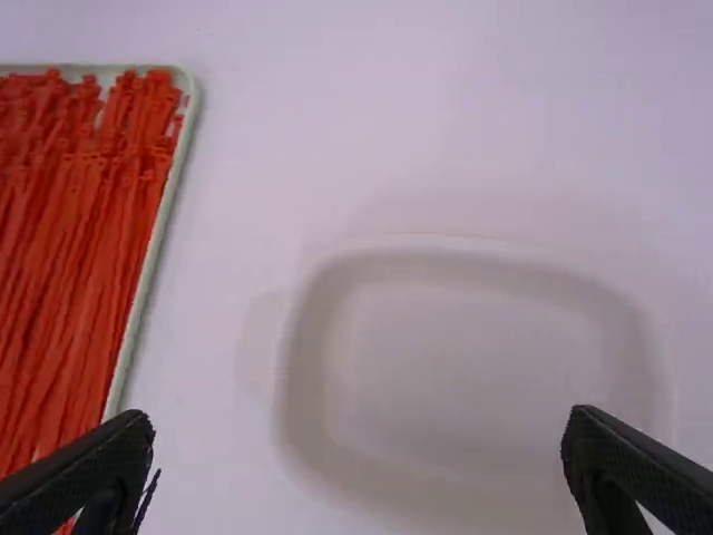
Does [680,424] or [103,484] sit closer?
[103,484]

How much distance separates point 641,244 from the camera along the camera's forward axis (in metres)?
0.25

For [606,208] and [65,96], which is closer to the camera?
[606,208]

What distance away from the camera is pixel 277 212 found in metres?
0.31

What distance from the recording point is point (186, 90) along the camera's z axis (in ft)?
1.13

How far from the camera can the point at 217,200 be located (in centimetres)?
31.9

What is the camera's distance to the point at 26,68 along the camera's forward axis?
38.3cm

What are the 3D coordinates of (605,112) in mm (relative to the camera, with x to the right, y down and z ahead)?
(157, -102, 275)

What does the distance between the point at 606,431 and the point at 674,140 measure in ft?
0.85

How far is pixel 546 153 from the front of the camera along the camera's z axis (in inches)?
10.91

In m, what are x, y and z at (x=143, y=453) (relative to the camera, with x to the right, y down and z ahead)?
(-0.046, 0.039, 0.093)

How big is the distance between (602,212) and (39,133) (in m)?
0.42

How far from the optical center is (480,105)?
0.29 meters

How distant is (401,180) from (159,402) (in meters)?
0.22

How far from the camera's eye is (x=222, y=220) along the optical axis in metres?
0.31

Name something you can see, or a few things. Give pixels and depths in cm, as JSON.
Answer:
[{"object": "dish", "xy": [468, 333], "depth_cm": 25.8}]

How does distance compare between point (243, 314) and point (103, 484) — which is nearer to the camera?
point (103, 484)

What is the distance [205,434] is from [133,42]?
0.33m
